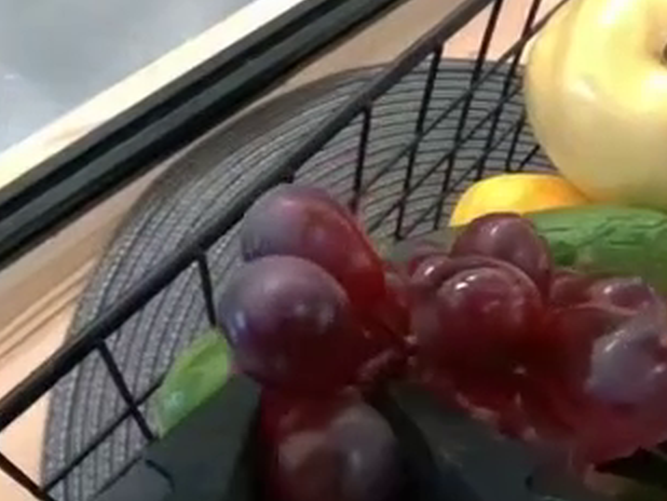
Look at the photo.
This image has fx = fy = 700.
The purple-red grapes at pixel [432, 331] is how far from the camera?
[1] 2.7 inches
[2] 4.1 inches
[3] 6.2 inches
[2]
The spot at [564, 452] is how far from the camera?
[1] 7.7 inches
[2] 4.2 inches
[2]
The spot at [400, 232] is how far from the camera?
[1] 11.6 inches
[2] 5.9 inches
[1]
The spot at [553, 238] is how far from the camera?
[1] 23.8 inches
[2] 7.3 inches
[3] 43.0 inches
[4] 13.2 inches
[2]
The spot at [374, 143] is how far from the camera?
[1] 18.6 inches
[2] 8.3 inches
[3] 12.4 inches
[3]
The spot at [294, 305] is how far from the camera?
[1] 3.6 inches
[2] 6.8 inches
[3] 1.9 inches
[1]
